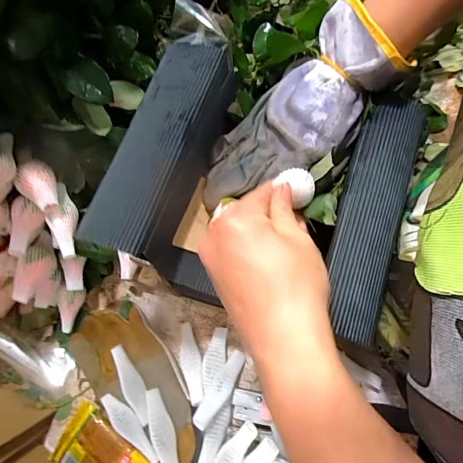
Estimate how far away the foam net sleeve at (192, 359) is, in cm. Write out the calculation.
Edges: (189, 323), (192, 405)
Physical span ≈ 9.8 cm
Span in pixels = √((192 - 189)² + (405 - 323)²) = 82 px
Focal length ≈ 350 px
Depth = focal length × physical span / span in pixels = 350 × 9.8 / 82 = 41.8 cm
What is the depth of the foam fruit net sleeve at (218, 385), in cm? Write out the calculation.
Edges: (243, 353), (197, 428)
Physical span ≈ 9.8 cm
Span in pixels = √((243 - 197)² + (428 - 353)²) = 88 px
Depth = focal length × physical span / span in pixels = 350 × 9.8 / 88 = 39.0 cm
